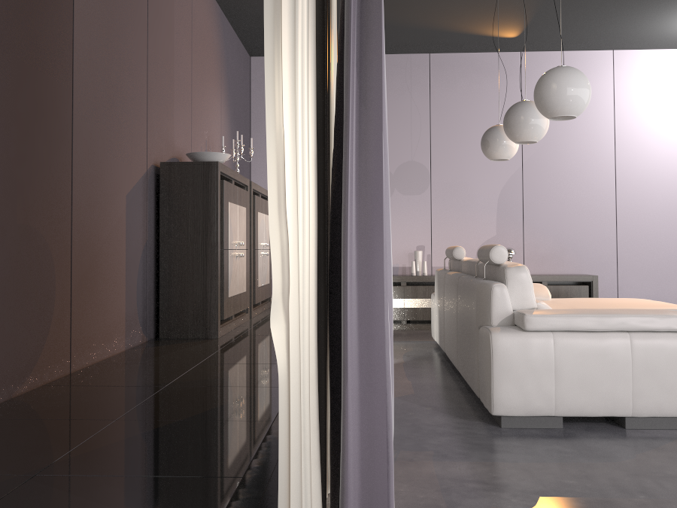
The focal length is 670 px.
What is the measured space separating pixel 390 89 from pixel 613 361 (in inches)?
192

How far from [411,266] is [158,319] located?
372 cm

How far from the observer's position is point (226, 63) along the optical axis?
6156mm

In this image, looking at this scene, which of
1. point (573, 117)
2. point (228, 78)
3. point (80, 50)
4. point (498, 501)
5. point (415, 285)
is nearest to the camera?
point (498, 501)

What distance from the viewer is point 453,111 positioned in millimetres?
7299

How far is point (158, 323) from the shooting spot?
416 centimetres

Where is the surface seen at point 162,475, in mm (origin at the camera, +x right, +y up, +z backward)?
(-419, -525, -1604)

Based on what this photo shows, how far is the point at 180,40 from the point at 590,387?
136 inches

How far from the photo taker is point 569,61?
7.24 meters

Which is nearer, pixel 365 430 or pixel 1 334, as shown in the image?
pixel 365 430

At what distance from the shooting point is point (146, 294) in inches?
155

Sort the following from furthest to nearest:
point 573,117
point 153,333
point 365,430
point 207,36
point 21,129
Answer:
point 207,36 → point 153,333 → point 573,117 → point 21,129 → point 365,430

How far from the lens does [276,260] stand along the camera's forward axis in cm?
116

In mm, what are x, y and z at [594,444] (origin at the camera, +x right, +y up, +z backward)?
(1091, -809, -2875)

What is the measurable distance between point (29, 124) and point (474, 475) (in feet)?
7.04

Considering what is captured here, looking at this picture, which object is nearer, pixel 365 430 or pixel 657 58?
pixel 365 430

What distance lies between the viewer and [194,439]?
1.90 m

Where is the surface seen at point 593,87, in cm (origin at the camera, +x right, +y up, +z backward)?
(279, 182, -723)

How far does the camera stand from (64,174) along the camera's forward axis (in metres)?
2.85

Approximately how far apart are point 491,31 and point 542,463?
16.5 feet

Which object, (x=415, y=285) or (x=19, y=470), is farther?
(x=415, y=285)

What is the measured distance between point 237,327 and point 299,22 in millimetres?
3466

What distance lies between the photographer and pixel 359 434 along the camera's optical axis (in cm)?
162
